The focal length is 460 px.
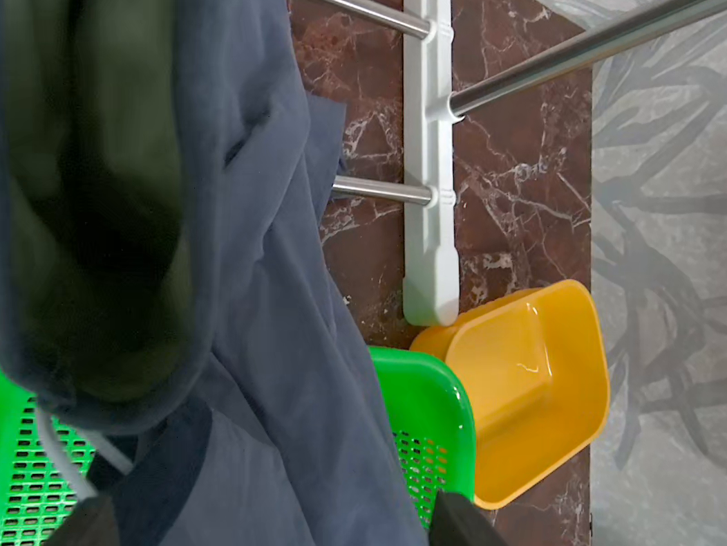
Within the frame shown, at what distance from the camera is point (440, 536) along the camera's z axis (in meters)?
0.095

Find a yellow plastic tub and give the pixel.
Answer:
[537, 390]

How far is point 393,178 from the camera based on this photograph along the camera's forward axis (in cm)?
49.1

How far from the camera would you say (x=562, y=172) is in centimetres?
67.4

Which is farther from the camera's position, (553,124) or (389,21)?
(553,124)

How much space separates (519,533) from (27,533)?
1.687 ft

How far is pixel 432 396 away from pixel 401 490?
117 mm

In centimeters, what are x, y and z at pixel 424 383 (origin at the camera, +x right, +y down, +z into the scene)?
(4.3, 8.1, 38.5)

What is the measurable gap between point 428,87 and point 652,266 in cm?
43.2

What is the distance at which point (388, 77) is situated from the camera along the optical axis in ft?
1.615

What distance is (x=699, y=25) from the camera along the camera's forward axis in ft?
2.320

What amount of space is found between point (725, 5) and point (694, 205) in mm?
436

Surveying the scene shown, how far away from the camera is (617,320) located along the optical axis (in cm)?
74.8

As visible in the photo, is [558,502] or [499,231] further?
[558,502]

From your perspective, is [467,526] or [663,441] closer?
[467,526]

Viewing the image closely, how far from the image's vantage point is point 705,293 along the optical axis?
0.676m

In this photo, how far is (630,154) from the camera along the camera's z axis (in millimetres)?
755

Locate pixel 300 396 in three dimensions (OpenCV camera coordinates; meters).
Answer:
(-0.037, 0.065, 0.263)
